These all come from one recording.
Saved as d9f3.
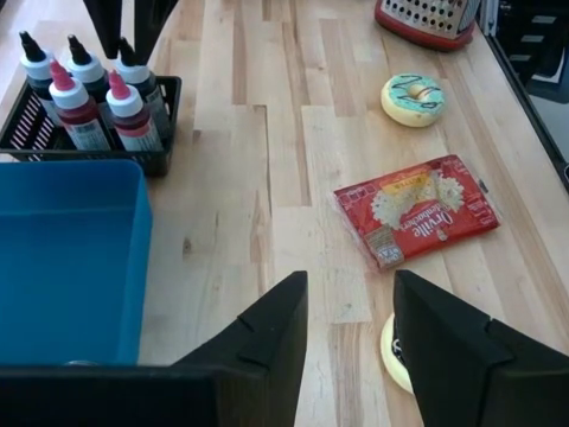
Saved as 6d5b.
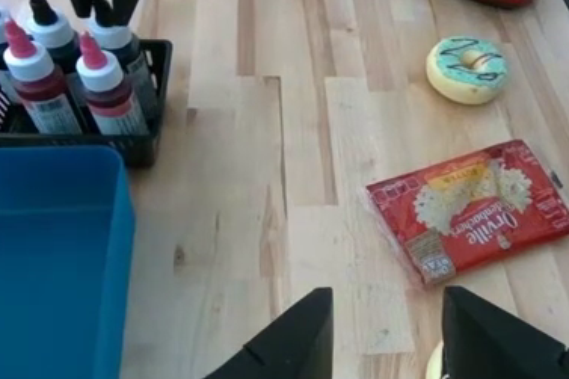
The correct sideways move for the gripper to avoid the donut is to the left.
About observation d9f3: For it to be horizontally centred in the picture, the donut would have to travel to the left.
